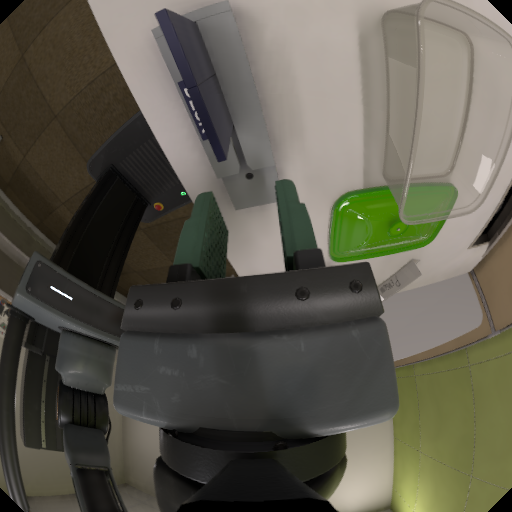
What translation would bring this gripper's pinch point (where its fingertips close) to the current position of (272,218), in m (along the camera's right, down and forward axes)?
(0.027, -0.022, 0.155)

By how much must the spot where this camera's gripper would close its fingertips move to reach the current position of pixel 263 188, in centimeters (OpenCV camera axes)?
(1.3, -4.7, 10.1)

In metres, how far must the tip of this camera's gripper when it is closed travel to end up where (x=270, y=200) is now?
0.124

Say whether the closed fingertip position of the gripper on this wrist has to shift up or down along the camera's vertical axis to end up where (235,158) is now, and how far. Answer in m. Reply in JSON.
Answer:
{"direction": "up", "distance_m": 0.062}

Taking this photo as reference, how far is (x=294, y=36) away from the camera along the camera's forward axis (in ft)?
0.327

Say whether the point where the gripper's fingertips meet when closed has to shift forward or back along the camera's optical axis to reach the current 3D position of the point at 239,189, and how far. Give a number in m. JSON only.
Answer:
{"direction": "forward", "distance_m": 0.101}

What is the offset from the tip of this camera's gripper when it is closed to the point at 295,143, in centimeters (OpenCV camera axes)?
(4.5, -8.7, 6.3)

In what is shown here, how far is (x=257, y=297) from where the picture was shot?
6.5cm

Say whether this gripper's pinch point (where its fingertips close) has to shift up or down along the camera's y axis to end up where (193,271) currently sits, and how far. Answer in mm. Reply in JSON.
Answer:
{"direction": "down", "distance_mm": 36}

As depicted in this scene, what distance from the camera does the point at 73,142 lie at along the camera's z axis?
712 mm

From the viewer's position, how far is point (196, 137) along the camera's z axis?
0.594 ft

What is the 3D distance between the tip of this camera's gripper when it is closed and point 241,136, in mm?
84

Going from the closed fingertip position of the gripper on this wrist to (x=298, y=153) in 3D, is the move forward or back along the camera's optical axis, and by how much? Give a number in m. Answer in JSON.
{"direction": "forward", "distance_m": 0.073}

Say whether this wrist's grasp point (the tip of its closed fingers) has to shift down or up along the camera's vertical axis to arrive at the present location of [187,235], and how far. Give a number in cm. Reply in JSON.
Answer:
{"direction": "down", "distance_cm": 2.0}

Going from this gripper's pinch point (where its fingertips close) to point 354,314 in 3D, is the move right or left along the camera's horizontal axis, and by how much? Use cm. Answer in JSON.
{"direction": "right", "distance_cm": 3.4}

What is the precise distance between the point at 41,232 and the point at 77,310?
2062 millimetres

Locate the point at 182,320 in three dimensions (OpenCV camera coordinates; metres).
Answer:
(-0.025, 0.022, 0.064)

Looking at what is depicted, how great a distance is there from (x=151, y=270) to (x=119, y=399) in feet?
6.588

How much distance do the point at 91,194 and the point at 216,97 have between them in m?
0.731

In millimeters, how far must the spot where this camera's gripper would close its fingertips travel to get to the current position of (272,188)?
114
